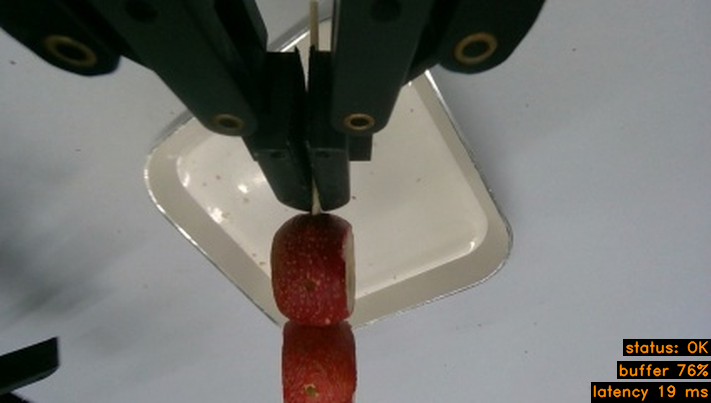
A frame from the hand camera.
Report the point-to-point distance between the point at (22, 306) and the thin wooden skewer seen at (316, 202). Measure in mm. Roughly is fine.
315
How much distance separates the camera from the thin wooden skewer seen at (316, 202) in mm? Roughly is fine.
98
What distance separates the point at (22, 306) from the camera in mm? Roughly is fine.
279
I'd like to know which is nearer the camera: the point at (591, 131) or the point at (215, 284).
point at (591, 131)
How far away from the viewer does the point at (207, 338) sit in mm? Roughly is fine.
275
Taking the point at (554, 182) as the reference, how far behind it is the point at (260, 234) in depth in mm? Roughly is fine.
32
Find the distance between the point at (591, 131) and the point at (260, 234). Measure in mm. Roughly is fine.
177
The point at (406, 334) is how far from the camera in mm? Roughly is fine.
249
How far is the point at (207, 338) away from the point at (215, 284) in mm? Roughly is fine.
61
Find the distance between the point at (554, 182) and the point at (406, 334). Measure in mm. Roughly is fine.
138
